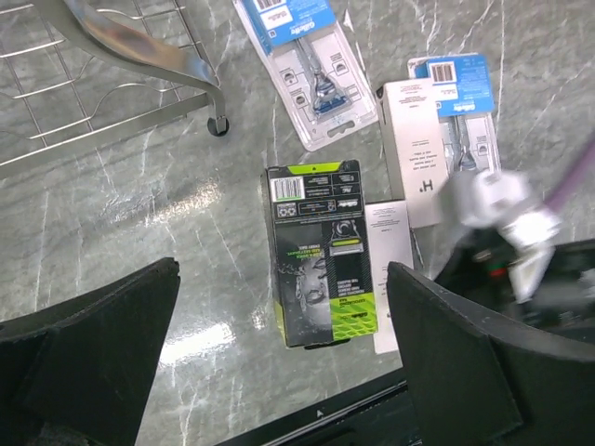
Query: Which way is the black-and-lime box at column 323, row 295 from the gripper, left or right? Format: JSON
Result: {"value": "right"}
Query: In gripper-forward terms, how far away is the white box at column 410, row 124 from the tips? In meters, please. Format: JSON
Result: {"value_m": 0.266}
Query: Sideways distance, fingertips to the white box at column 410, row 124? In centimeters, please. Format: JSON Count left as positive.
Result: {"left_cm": -13.0}
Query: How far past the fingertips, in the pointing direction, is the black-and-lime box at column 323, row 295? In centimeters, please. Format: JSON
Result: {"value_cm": 9.8}
